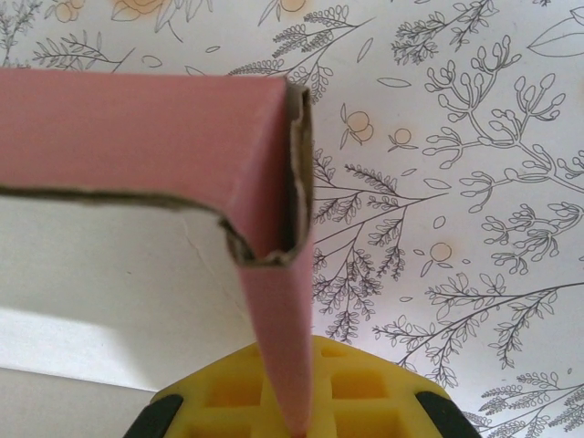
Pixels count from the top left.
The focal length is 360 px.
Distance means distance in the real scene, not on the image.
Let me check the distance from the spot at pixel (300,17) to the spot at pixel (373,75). 41 mm.
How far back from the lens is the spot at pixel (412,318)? 171 mm.
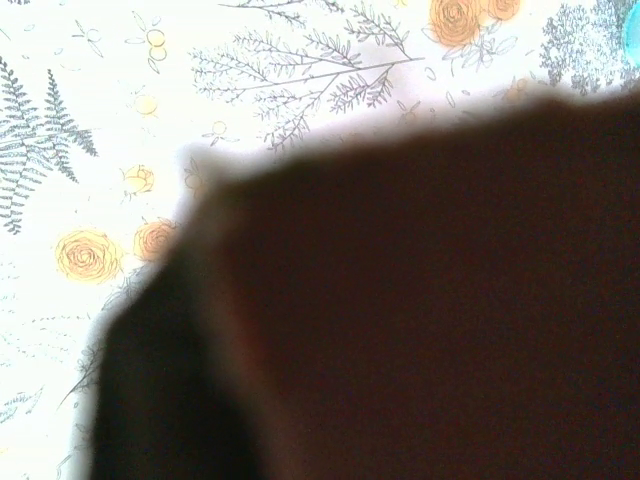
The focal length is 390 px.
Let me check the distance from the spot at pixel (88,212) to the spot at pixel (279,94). 137 mm.
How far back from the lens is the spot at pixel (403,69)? 267 mm.
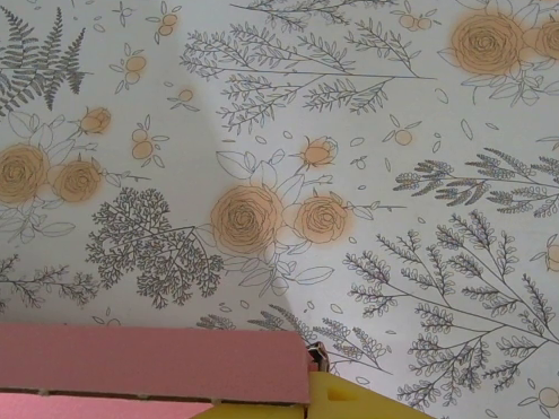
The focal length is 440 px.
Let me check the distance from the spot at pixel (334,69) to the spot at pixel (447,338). 164 mm.
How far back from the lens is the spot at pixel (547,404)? 194 mm.
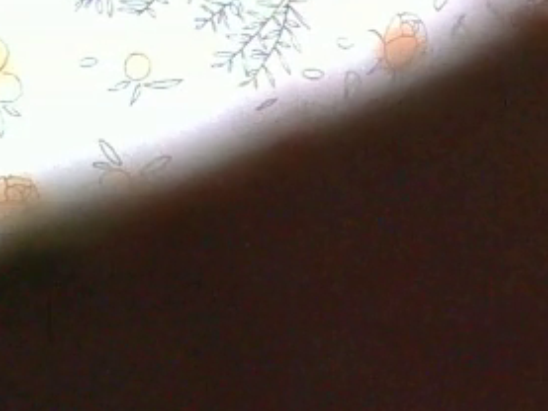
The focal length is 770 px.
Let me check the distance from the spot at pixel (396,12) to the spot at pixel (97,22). 100 mm.
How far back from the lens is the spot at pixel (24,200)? 246 mm.
